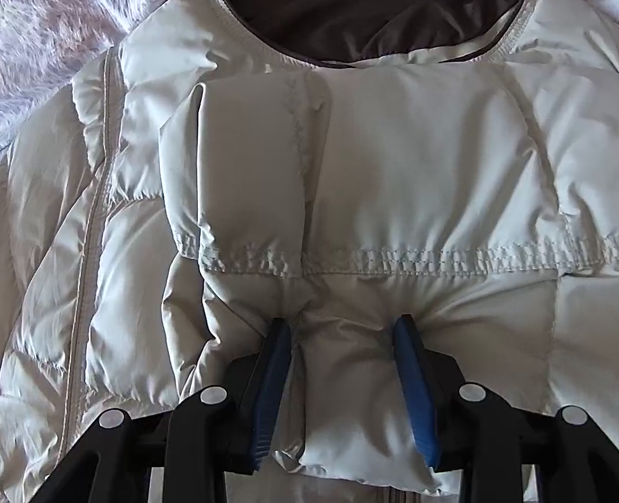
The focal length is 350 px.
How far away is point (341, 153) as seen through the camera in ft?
0.372

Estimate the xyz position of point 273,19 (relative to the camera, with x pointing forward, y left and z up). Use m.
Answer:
(0.149, 0.021, 0.119)

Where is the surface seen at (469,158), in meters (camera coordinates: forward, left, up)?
(0.106, -0.054, 0.032)

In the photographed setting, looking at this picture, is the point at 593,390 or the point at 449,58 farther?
the point at 449,58

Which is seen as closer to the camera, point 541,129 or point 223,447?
point 223,447

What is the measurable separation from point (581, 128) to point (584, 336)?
80 mm

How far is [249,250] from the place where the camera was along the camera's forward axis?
0.346 feet

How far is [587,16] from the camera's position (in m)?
0.108

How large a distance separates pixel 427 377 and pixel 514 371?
0.041 metres

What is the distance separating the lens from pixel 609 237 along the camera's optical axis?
0.091 meters

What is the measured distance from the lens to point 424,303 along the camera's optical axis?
10.8 centimetres

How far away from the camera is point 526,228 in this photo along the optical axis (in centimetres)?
10.0

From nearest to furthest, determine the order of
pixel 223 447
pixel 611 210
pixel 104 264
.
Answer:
pixel 223 447 → pixel 611 210 → pixel 104 264

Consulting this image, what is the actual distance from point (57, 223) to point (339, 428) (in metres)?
0.164

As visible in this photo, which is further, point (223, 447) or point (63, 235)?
point (63, 235)

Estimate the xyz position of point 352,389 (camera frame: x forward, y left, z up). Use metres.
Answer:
(0.100, -0.013, -0.042)

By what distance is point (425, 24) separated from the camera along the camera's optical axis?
137 mm

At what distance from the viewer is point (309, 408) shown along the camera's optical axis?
101 millimetres

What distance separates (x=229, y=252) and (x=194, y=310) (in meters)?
0.023

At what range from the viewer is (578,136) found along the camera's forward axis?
9.9 centimetres

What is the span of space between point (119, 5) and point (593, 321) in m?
0.283

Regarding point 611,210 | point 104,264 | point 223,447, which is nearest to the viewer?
point 223,447

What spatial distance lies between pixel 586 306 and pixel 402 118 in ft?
0.308
